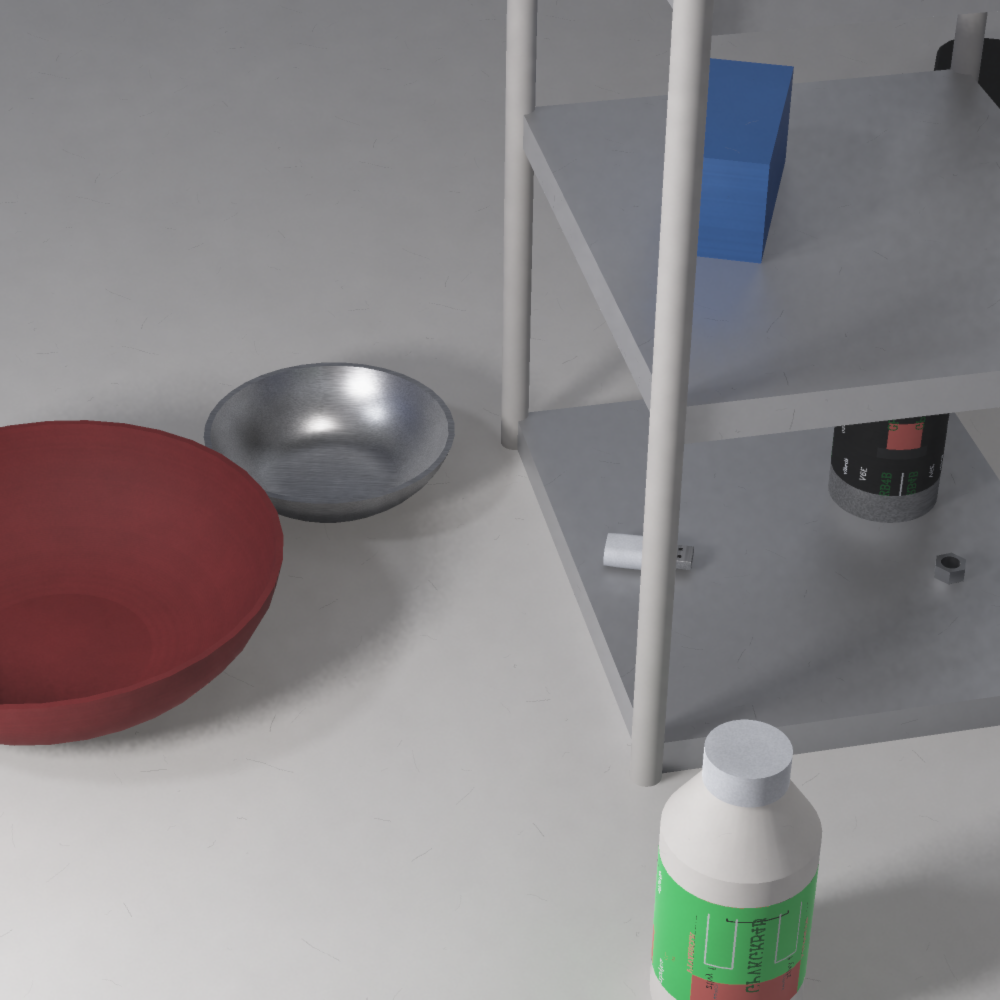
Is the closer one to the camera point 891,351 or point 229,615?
point 891,351

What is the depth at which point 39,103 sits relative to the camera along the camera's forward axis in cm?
146.2

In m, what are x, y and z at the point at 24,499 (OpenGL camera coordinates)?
(-0.213, 0.000, -1.088)

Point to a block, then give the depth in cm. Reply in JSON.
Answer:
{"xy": [742, 157], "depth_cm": 94.3}

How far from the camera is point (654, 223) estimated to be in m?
0.990

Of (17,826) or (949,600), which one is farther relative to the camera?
(949,600)

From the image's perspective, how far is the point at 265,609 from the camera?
3.253 feet

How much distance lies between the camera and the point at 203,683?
0.972 m

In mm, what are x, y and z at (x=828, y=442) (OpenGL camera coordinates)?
(156, 27, -1150)

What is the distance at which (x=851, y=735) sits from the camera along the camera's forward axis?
0.997 m

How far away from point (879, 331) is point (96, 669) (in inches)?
14.13

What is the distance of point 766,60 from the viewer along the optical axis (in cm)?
152.1

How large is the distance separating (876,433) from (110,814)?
0.372 meters

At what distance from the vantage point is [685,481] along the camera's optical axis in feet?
3.685

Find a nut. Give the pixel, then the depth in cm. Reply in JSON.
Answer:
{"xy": [949, 568], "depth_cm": 106.0}

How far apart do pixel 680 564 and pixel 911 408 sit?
186mm

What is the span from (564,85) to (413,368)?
332mm

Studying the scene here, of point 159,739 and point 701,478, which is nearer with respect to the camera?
point 159,739

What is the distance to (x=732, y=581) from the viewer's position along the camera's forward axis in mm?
1062
